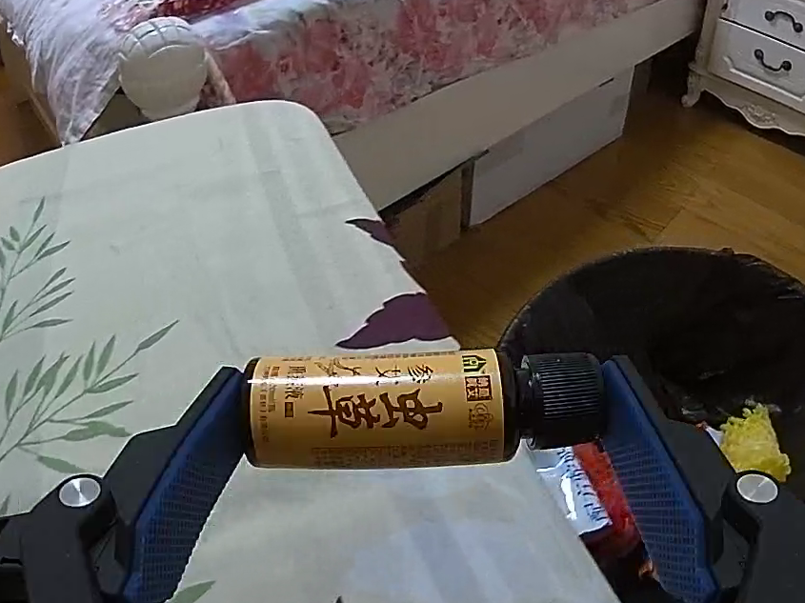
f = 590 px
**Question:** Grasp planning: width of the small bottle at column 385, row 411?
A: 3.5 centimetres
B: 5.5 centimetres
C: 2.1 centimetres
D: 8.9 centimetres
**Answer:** C: 2.1 centimetres

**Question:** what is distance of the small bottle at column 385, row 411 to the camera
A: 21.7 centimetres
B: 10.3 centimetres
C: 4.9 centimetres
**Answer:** B: 10.3 centimetres

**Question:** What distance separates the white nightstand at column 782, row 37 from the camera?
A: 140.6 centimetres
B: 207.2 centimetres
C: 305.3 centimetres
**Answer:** A: 140.6 centimetres

